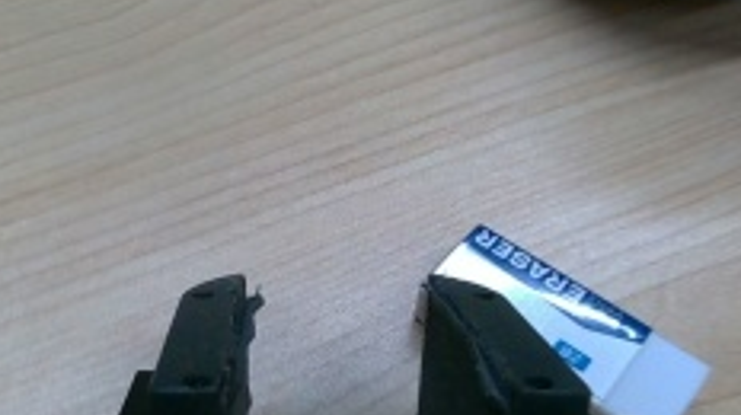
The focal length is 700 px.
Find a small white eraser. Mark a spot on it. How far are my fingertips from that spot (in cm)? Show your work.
Where the fingertips would meet: pixel (327, 340), depth ~ 11.4 cm
Small white eraser: pixel (643, 378), depth ~ 10.5 cm
Ahead = object depth - fingertip depth = 10.5 - 11.4 = -0.9 cm
Right of the fingertips ~ 4.8 cm
Down from the fingertips ~ 0.5 cm
Straight-line distance = sqrt(ahead**2 + right**2 + down**2) = sqrt((-0.9)**2 + 4.8**2 + 0.5**2) = 4.9 cm
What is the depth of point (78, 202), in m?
0.14
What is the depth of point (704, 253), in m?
0.13
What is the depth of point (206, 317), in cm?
8.8
